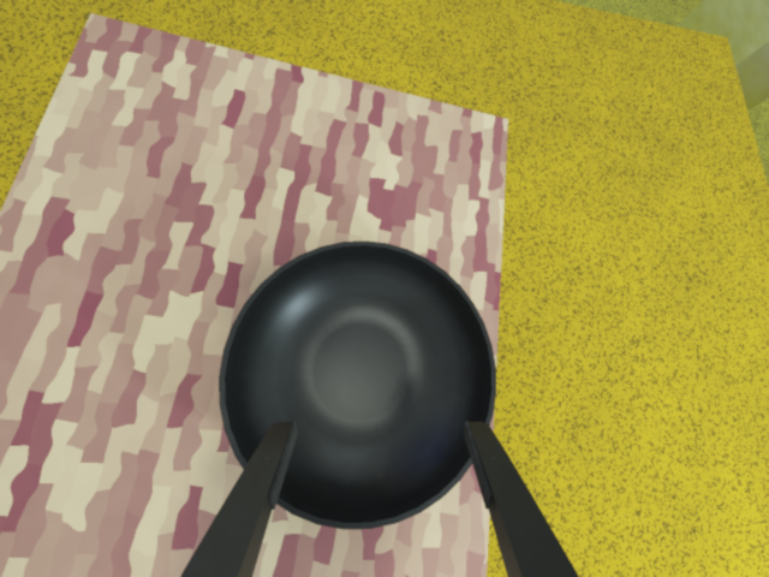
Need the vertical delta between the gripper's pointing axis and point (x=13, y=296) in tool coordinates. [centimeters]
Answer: 1.8 centimetres up
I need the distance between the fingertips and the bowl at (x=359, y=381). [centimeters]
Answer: roughly 9.4 centimetres
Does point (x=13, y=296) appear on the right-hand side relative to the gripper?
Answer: no
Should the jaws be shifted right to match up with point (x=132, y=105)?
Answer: no
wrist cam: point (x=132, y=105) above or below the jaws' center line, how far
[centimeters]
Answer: 13.1 centimetres up
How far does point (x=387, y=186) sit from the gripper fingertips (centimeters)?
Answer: roughly 18.8 centimetres
